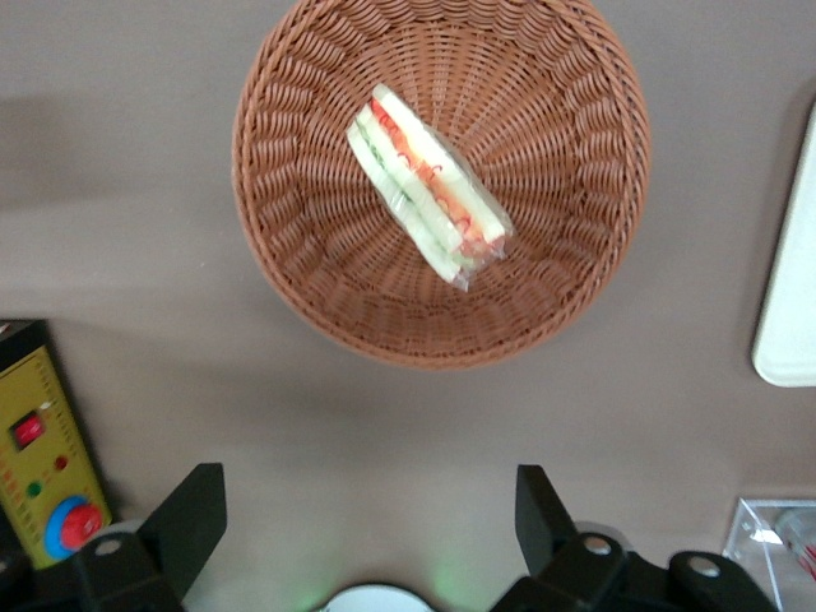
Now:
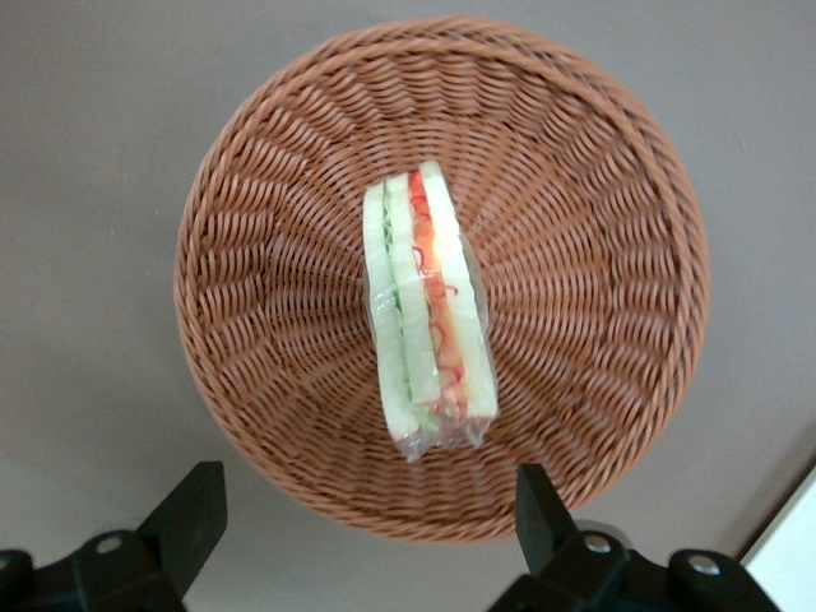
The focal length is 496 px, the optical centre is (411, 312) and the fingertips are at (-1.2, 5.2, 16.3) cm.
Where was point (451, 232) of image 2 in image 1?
[418, 129]
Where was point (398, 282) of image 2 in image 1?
[400, 184]
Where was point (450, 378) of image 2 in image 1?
[464, 225]
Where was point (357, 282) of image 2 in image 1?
[370, 185]
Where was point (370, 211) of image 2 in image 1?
[357, 145]
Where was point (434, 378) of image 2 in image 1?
[453, 231]
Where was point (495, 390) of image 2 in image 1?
[497, 217]
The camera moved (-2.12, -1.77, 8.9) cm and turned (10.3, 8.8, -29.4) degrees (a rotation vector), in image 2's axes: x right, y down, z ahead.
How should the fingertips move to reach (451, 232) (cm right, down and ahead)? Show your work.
Match in image 1: (418, 129)
Lens distortion: small
Corrected for the turn = (418, 129) rotated by (-10.3, -8.8, 29.4) degrees = (409, 229)
Shift in x = 409 - 451 = -42 px
Pixels from centre = 409 - 411 = -2 px
Depth = (focal length * move right - pixels from centre * move ahead) / shift = (496 * (-2.12) - (-2) * 8.9) / (-42) = (-1051.52 - (-17.8)) / (-42) = -1033.72 / (-42) = 24.6 cm
Right of the camera = (x - centre x) * depth / focal length = (451 - 411) * 24.6 / 496 = 2.0 cm
Down from the camera = (y - centre y) * depth / focal length = (232 - 312) * 24.6 / 496 = -4.0 cm
From the fingertips = (right, down, depth) - fingertips = (2.0, -4.0, 24.6) - (-1.2, 5.2, 16.3) = (3.2, -9.2, 8.3) cm
Between the fingers? no
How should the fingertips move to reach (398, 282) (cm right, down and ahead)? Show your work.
Match in image 1: (400, 184)
Lens distortion: small
Corrected for the turn = (400, 184) rotated by (-10.3, -8.8, 29.4) degrees = (369, 264)
Shift in x = 369 - 398 = -29 px
Pixels from centre = 369 - 411 = -42 px
Depth = (focal length * move right - pixels from centre * move ahead) / shift = (496 * (-2.12) - (-42) * 8.9) / (-29) = (-1051.52 - (-373.8)) / (-29) = -677.72 / (-29) = 23.4 cm
Right of the camera = (x - centre x) * depth / focal length = (398 - 411) * 23.4 / 496 = -0.6 cm
Down from the camera = (y - centre y) * depth / focal length = (282 - 312) * 23.4 / 496 = -1.4 cm
From the fingertips = (right, down, depth) - fingertips = (-0.6, -1.4, 23.4) - (-1.2, 5.2, 16.3) = (0.6, -6.6, 7.1) cm
Between the fingers? no
